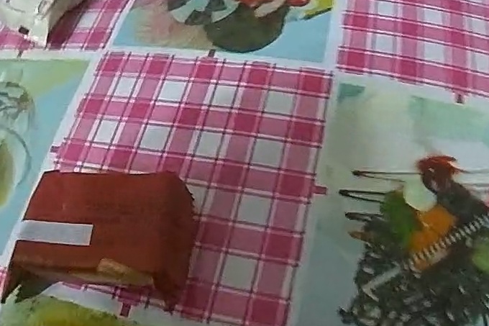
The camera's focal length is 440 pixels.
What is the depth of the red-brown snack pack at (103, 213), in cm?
16.5
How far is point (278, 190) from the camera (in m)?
0.183
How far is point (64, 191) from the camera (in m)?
0.163
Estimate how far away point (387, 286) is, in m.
0.161
